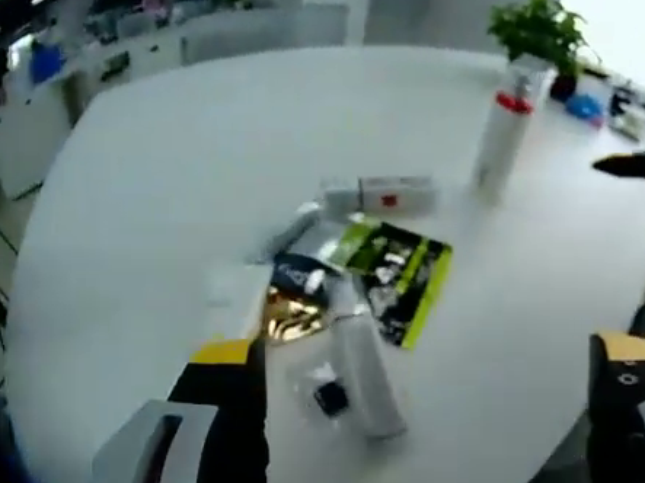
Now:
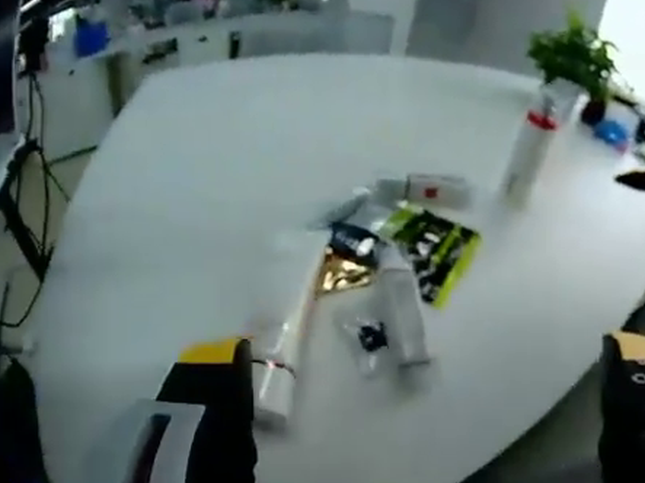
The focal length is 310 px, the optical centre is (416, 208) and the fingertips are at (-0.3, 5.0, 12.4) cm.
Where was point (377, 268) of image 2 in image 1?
[329, 311]
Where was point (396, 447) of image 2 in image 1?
out of view
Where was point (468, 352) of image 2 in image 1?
[445, 401]
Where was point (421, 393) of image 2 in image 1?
[395, 461]
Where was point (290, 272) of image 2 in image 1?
[225, 322]
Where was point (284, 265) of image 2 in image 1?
[219, 313]
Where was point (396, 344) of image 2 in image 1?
[357, 414]
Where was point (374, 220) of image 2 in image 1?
[326, 241]
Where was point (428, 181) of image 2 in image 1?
[385, 187]
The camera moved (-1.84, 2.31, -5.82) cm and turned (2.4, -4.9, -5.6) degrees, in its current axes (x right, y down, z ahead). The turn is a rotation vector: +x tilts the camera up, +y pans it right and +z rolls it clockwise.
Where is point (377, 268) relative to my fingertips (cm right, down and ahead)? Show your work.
Match in image 1: (329, 311)
Lens distortion: too large to triangulate
Depth ≈ 26.2 cm
Right of the camera = (x - centre x) · depth / focal length = (377 - 416) · 26.2 / 310 = -3.3 cm
Down from the camera = (y - centre y) · depth / focal length = (268 - 208) · 26.2 / 310 = 5.1 cm
From the fingertips = (right, down, depth) - fingertips = (-3.3, 5.1, 26.2) - (-0.3, 5.0, 12.4) = (-3.0, 0.1, 13.8) cm
Between the fingers? no
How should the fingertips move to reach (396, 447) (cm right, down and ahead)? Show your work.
Match in image 1: out of view, so can't triangulate
Depth ≈ 16.2 cm
Right of the camera ≈ -1.3 cm
Down from the camera ≈ 16.1 cm
From the fingertips = (right, down, depth) - fingertips = (-1.3, 16.1, 16.2) - (-0.3, 5.0, 12.4) = (-1.0, 11.1, 3.8) cm
Between the fingers? no
